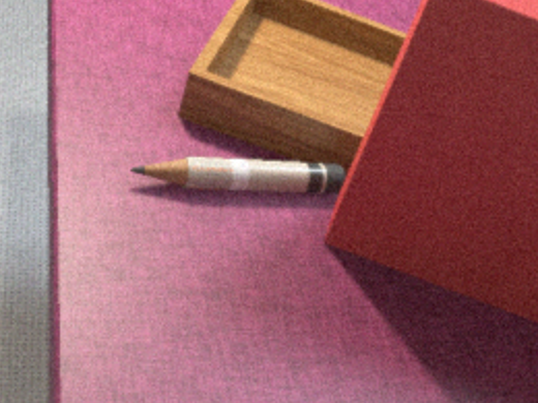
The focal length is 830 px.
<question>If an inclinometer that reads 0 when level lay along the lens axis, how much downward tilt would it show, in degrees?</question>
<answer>about 38 deg</answer>
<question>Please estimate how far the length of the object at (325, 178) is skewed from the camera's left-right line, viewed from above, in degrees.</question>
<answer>about 15 deg</answer>
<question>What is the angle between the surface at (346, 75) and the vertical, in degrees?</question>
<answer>about 90 deg</answer>
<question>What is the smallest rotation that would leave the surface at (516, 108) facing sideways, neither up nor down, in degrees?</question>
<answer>about 0 deg</answer>
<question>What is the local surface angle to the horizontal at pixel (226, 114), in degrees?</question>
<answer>about 90 deg</answer>
